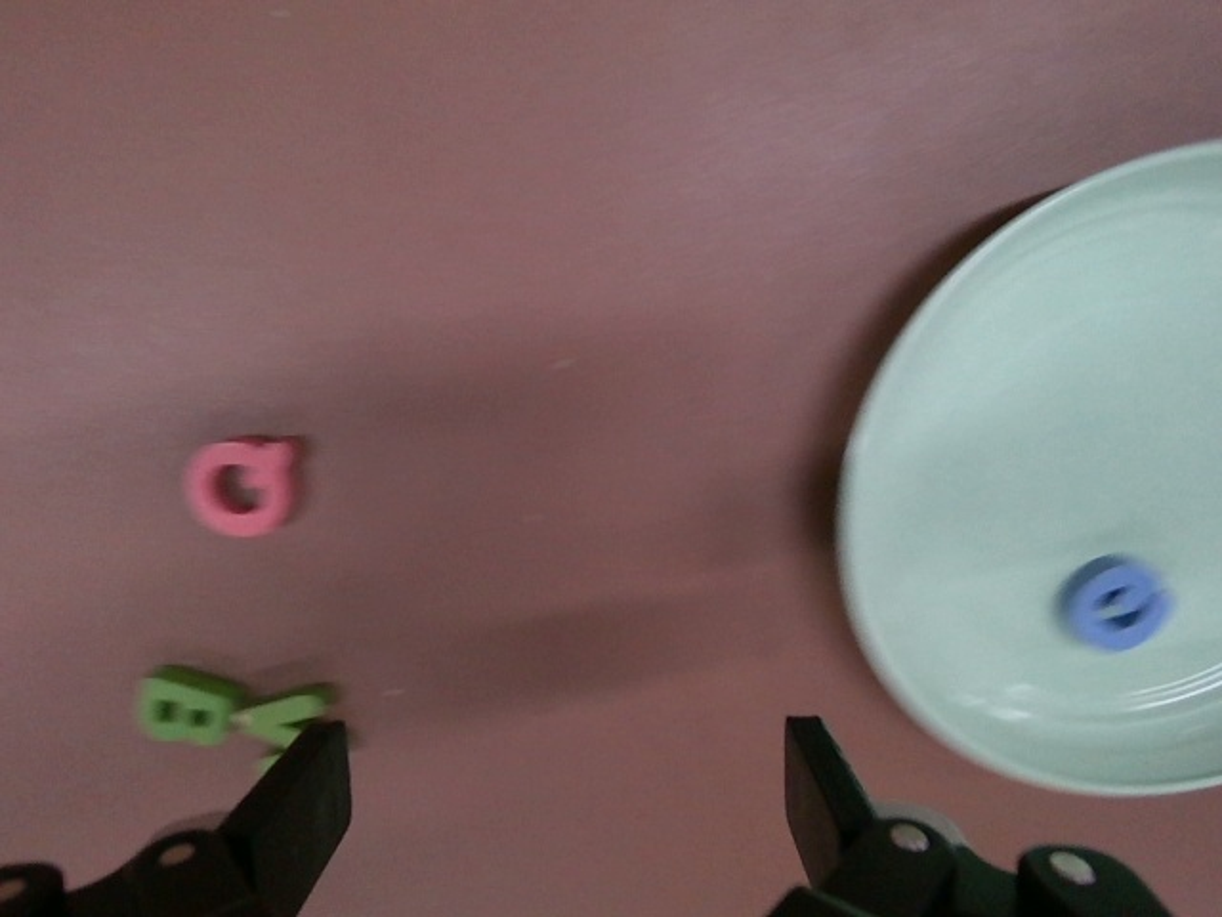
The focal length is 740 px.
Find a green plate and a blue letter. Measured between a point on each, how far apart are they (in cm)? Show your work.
Green plate: pixel (993, 497), depth ~ 23.7 cm
Blue letter: pixel (1114, 602), depth ~ 24.0 cm
Offset in the image plane ~ 5.4 cm
Depth offset = 24.0 - 23.7 = 0.3 cm
Distance = sqrt(offset in the image plane**2 + depth offset**2) = sqrt(5.4**2 + 0.3**2) = 5.4 cm
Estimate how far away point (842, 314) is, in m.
0.229
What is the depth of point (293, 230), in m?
0.227
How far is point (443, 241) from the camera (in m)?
0.226
